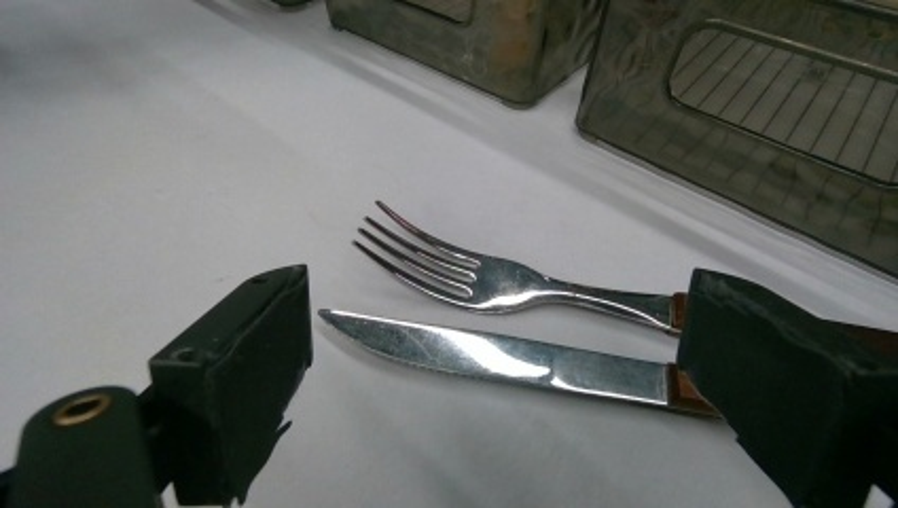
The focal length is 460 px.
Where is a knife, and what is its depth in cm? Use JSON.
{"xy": [483, 354], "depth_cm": 14.2}
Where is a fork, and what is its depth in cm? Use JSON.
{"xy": [483, 282], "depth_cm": 16.0}
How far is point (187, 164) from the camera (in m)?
0.203
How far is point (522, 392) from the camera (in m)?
0.136
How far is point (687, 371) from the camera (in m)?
0.094
